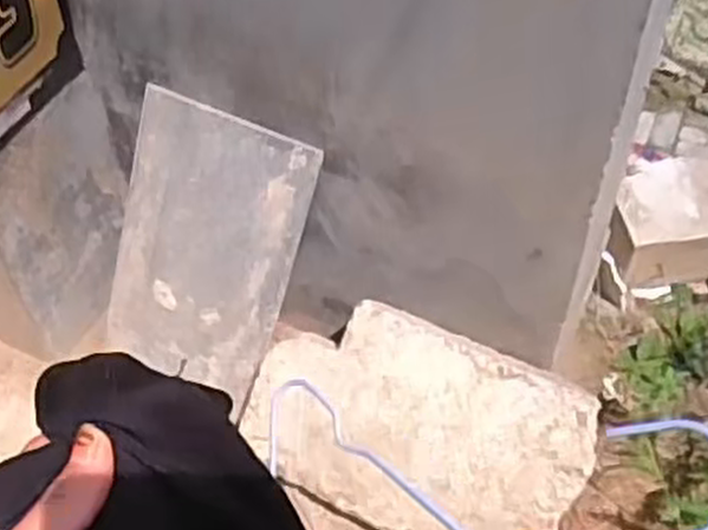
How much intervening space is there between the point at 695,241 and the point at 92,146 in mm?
1030

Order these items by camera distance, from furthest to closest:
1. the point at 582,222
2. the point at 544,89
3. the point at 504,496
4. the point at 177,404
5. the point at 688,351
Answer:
the point at 688,351, the point at 504,496, the point at 582,222, the point at 544,89, the point at 177,404

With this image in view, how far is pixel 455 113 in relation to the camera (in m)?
1.101

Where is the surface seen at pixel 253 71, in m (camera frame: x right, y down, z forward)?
(-0.130, -0.250, 1.184)

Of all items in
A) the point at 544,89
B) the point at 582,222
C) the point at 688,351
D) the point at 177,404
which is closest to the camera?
the point at 177,404

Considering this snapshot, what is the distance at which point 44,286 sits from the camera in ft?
4.520

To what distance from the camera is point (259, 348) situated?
4.492 ft

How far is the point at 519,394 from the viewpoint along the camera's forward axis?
50.58 inches

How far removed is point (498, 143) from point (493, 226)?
0.481 feet

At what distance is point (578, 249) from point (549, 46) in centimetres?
30.3

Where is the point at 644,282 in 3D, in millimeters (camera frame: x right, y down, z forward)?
(511, 32, 1671)

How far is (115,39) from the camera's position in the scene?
1.248 meters

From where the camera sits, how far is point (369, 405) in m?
1.309

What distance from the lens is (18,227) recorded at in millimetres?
1274

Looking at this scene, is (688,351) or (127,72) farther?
(688,351)

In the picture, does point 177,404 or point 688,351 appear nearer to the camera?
point 177,404

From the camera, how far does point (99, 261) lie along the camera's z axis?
1.480m

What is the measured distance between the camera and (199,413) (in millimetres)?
321

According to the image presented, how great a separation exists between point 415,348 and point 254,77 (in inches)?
17.12

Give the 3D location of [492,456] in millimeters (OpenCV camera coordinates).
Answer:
(188, 263, 1278)

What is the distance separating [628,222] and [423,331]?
1.777 feet

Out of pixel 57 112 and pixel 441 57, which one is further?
pixel 57 112

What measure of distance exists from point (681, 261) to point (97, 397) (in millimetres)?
1500
